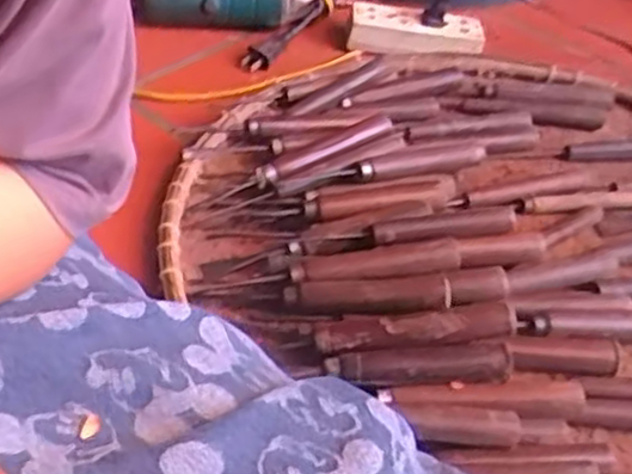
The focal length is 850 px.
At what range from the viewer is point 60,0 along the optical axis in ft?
0.830

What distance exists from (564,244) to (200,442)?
436mm

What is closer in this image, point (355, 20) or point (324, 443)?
point (324, 443)

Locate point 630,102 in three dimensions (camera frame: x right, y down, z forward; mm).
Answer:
(263, -116, 807)

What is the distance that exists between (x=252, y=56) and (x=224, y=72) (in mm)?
33

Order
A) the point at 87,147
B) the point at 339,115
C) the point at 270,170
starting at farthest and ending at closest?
the point at 339,115
the point at 270,170
the point at 87,147

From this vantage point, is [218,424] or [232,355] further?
[232,355]

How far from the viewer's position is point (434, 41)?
0.835 metres

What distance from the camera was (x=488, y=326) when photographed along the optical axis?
53.5 centimetres

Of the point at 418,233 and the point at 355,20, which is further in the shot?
the point at 355,20

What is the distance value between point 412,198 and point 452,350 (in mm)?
143

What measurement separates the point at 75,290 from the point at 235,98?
39.2cm

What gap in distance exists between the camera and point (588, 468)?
48.4cm

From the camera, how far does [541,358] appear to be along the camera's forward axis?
23.04 inches

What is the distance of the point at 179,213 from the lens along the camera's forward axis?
0.622m

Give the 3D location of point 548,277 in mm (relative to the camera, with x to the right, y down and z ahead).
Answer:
(157, 29, 640)

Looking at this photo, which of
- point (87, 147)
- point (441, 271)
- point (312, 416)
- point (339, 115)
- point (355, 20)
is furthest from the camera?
point (355, 20)

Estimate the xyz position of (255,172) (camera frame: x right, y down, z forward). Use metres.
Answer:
(-0.048, -0.050, 0.656)

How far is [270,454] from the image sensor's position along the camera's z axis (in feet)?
1.068

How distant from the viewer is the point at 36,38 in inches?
10.19

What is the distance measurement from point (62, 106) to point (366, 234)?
0.341 meters

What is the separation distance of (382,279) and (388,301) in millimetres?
19

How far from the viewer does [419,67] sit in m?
0.807
